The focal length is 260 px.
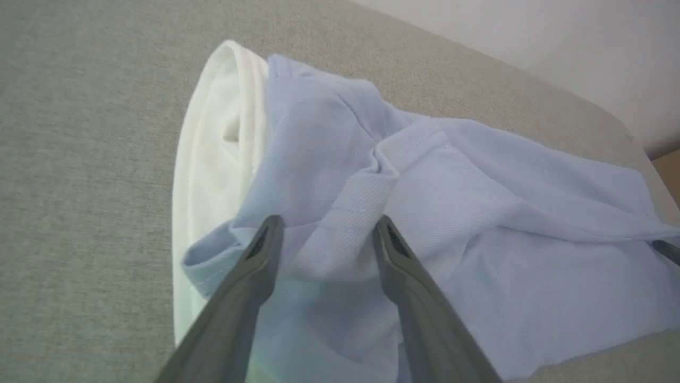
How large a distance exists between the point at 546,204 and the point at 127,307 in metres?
0.283

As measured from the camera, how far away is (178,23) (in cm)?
18.6

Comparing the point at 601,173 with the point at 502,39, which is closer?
the point at 601,173

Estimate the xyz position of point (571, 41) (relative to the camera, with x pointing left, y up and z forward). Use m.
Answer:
(-0.465, 0.286, 0.499)

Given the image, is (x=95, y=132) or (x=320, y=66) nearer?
(x=95, y=132)

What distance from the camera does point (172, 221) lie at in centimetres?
12.1

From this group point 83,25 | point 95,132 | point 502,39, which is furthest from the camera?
point 502,39

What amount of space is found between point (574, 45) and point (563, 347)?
60.7 cm

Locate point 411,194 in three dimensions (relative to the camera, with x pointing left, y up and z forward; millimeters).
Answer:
(-37, -5, 133)

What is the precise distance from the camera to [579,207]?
0.225m

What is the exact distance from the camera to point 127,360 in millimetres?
103

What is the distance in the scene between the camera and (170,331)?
11.1 centimetres

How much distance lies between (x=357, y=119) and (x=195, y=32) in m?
0.146

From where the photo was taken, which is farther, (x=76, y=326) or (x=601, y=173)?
(x=601, y=173)

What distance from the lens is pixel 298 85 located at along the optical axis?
12.2cm

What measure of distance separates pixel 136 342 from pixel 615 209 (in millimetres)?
381

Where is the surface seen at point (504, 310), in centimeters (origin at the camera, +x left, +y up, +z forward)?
(-10.6, -8.0, 16.4)

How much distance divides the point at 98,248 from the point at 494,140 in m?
0.267

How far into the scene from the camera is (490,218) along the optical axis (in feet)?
0.445

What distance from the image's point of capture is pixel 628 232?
23.3cm

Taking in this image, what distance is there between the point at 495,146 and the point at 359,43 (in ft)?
0.508

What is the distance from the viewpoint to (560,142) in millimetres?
290

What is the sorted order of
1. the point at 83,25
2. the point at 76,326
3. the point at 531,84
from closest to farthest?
1. the point at 76,326
2. the point at 83,25
3. the point at 531,84
